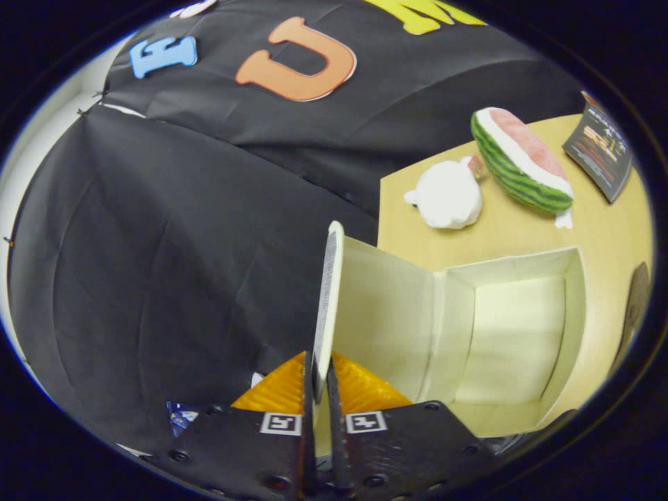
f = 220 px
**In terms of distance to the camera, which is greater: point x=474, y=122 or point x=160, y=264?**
Point x=160, y=264.

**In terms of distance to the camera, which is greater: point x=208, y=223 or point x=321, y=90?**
Point x=208, y=223.

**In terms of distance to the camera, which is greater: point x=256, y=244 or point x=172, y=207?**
Point x=256, y=244.

